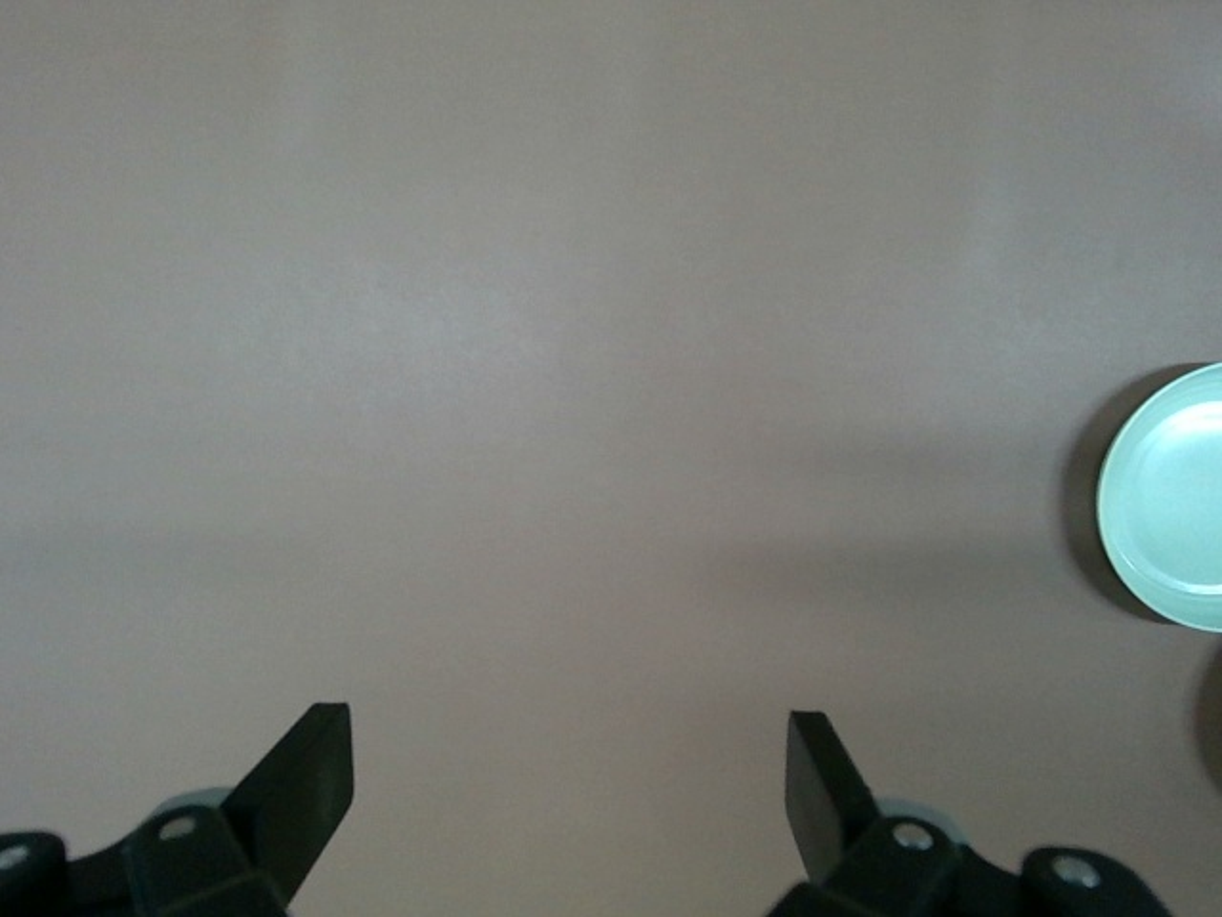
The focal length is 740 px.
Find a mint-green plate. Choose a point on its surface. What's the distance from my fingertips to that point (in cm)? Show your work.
Where the fingertips would meet: at (570, 746), depth ≈ 16.4 cm
Mint-green plate: at (1159, 478), depth ≈ 54.4 cm
Forward = object depth - fingertip depth = 54.4 - 16.4 = 38.0 cm
Right of the fingertips ≈ 41.3 cm
Down from the fingertips ≈ -5.3 cm
Distance = sqrt(forward^2 + right^2 + down^2) = sqrt(38.0^2 + 41.3^2 + (-5.3)^2) = 56.4 cm
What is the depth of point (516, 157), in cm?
54.9
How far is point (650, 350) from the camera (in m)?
0.559
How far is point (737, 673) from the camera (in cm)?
58.3
